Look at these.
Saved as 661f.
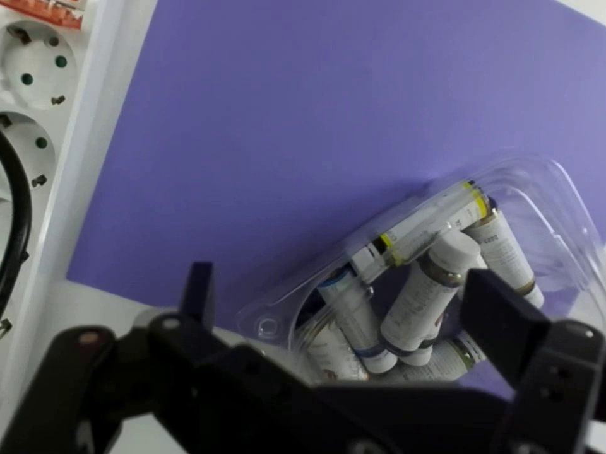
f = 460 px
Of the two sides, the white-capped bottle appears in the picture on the right.
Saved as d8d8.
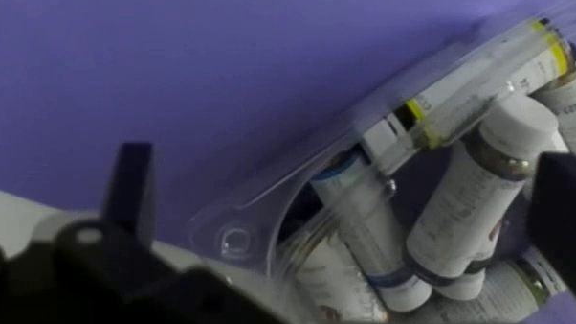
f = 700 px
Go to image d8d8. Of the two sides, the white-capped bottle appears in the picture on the right.
